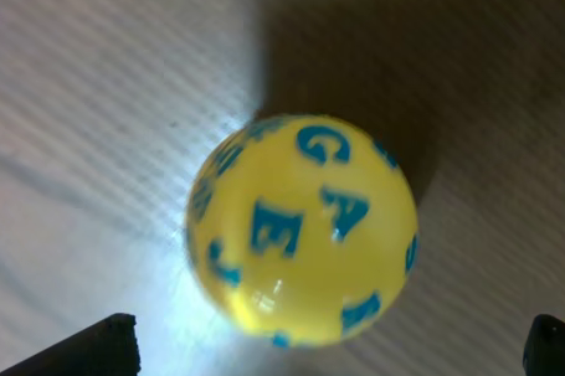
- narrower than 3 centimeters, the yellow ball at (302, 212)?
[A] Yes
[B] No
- B
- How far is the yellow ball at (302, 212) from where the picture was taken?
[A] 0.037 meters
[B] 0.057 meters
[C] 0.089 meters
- C
